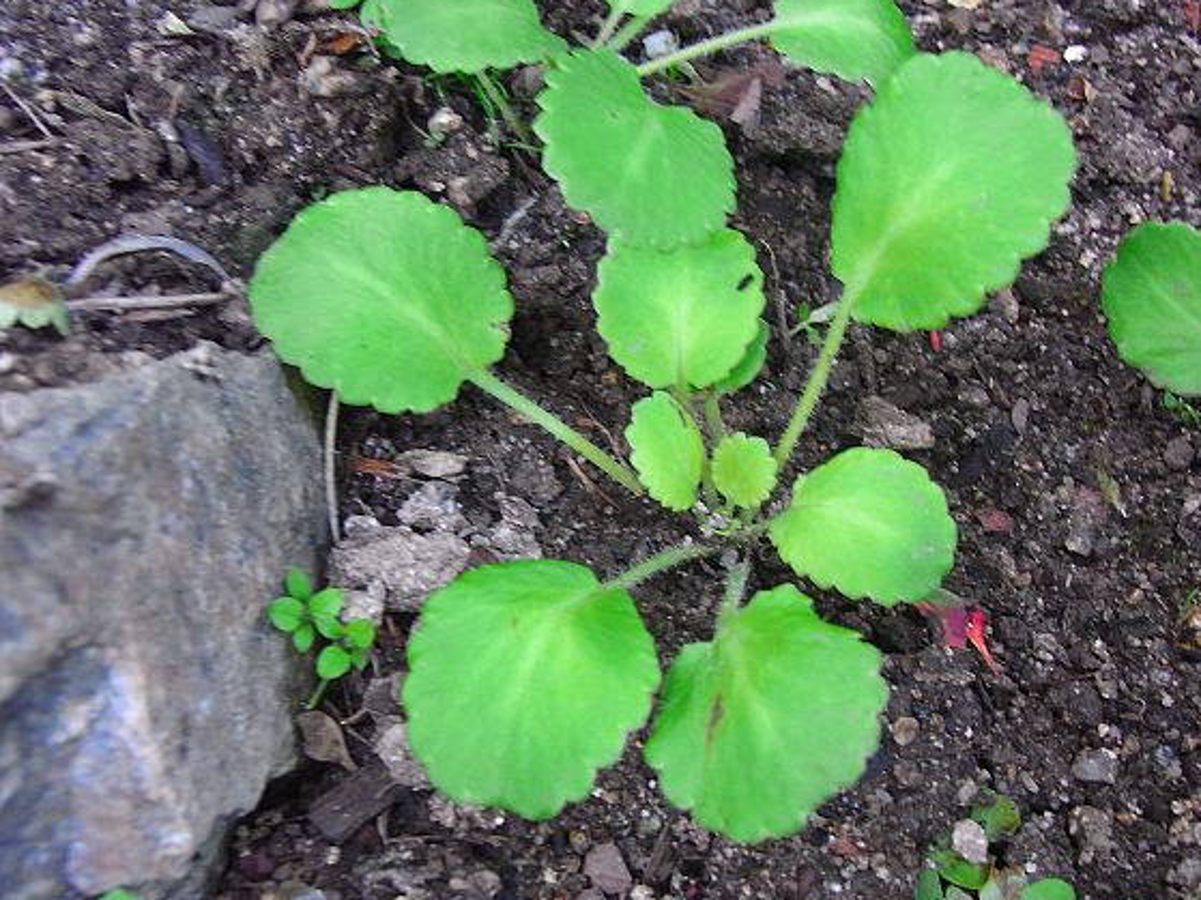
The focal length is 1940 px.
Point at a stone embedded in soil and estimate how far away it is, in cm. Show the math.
Pixel: (398, 563)
Edge pixels: (329, 565), (469, 561)
Apparent size = sqrt((469 - 329)^2 + (565 - 561)^2) = 140 px
Physical size ≈ 2.0 cm
Depth = focal length * physical size / apparent size = 1940 * 2.0 / 140 = 27.7 cm
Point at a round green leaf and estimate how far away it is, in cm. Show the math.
Pixel: (946, 190)
Edge pixels: (875, 323), (1006, 76)
Apparent size = sqrt((1006 - 875)^2 + (323 - 76)^2) = 280 px
Physical size ≈ 3.9 cm
Depth = focal length * physical size / apparent size = 1940 * 3.9 / 280 = 27.0 cm
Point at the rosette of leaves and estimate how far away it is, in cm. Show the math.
Pixel: (682, 342)
Edge pixels: (443, 787), (978, 65)
Apparent size = sqrt((978 - 443)^2 + (787 - 65)^2) = 899 px
Physical size ≈ 12.4 cm
Depth = focal length * physical size / apparent size = 1940 * 12.4 / 899 = 26.8 cm
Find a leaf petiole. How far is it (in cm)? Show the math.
Pixel: (817, 376)
Edge pixels: (778, 469), (858, 280)
Apparent size = sqrt((858 - 778)^2 + (469 - 280)^2) = 205 px
Physical size ≈ 3.0 cm
Depth = focal length * physical size / apparent size = 1940 * 3.0 / 205 = 28.4 cm
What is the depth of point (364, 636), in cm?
26.6
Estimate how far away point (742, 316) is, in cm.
27.5
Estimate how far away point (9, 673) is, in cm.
22.7
